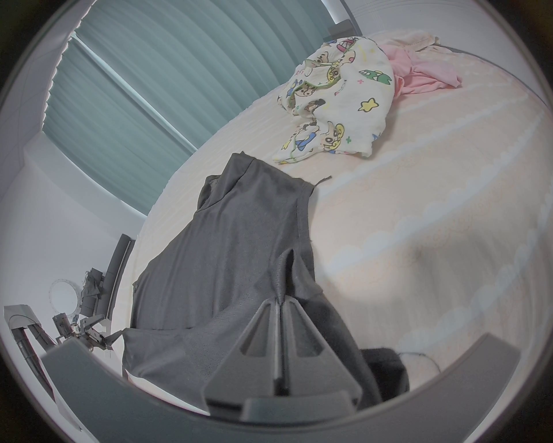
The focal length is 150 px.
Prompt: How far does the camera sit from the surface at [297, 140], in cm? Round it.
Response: 21

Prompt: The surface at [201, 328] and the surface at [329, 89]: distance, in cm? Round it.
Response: 39

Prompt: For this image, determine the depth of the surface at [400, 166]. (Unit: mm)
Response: 119

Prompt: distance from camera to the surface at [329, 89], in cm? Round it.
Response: 19

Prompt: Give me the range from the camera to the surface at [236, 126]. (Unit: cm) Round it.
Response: 66

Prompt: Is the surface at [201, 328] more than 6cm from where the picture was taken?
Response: Yes.

